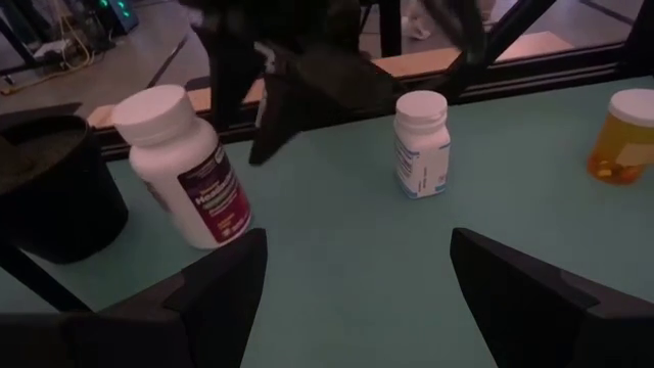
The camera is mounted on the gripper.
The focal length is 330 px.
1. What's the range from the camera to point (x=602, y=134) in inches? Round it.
11 inches.
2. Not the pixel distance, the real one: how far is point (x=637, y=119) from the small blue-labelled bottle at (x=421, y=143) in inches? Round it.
6 inches.
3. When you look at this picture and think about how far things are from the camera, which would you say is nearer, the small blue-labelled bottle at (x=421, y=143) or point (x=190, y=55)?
The small blue-labelled bottle at (x=421, y=143).
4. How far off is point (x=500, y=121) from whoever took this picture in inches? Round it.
14 inches.
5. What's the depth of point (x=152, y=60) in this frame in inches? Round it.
122 inches.
